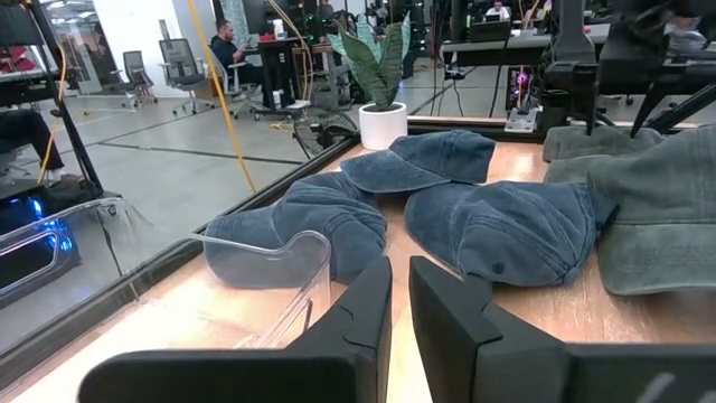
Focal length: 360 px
Taking the gripper as zero, is the brim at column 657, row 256's sideways error toward the camera's left or right?

right

Is it false that the grey cloth at column 510, row 231 sits left of the photo's centre?

yes

